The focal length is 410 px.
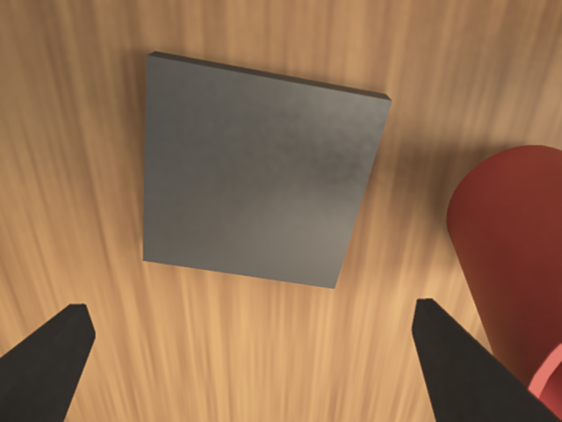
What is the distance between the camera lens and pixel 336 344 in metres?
0.19

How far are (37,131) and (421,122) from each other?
132mm

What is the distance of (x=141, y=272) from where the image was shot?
172 mm

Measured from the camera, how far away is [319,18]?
12.5cm

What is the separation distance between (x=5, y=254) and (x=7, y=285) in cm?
1.6

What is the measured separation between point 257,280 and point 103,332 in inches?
3.05

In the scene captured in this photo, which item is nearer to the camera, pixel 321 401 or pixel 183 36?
pixel 183 36

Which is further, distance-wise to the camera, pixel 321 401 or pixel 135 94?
pixel 321 401

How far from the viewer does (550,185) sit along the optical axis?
0.11 meters

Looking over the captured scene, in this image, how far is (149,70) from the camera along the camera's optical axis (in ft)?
0.41

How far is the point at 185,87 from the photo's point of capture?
0.414 feet

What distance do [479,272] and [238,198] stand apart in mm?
79

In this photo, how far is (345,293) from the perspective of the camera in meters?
0.18

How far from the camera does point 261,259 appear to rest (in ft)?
0.51

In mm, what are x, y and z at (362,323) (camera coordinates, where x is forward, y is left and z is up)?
(184, -36, -50)

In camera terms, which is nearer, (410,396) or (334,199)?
(334,199)

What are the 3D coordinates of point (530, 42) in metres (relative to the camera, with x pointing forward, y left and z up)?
(0.128, -0.077, 0.052)

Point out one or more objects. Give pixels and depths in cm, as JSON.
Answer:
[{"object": "tile", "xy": [254, 169], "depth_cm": 13.9}]
